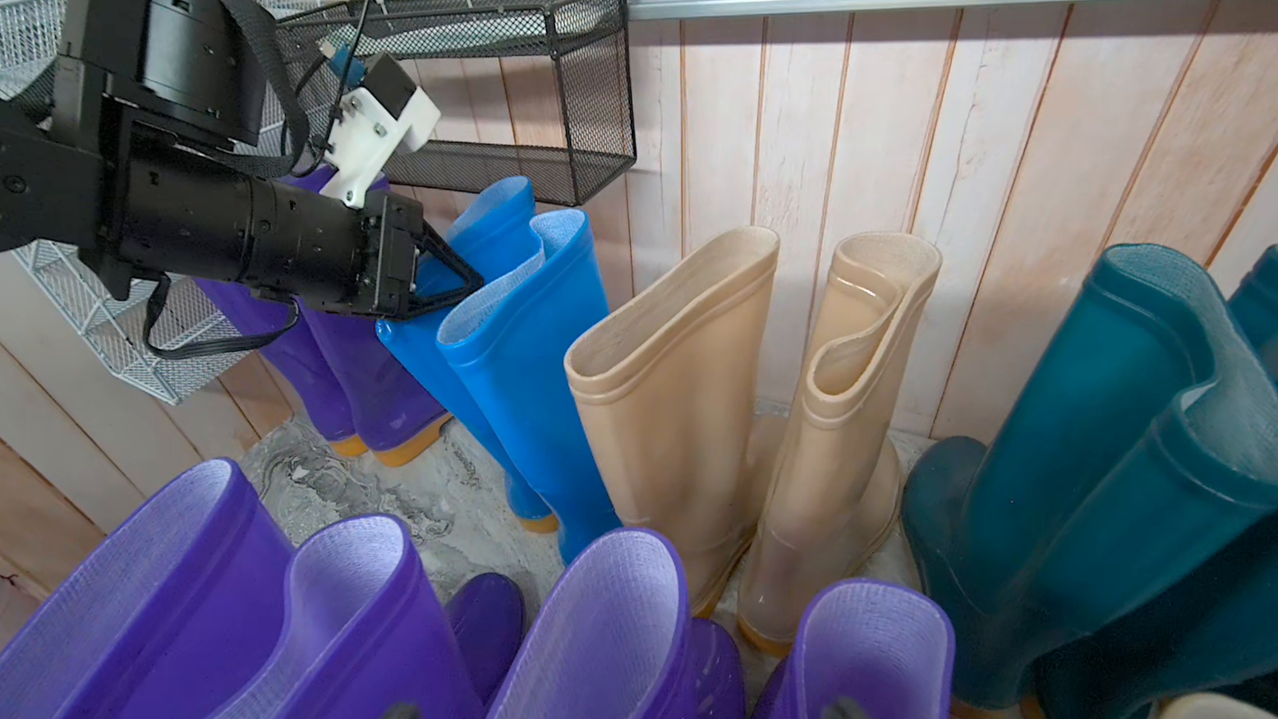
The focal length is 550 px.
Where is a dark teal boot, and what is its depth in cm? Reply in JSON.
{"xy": [1146, 451], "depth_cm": 22.7}
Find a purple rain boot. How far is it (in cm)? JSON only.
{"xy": [873, 653], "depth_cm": 17.1}
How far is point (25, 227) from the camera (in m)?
0.214
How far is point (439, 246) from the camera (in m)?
0.342
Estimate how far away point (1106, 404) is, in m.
0.295
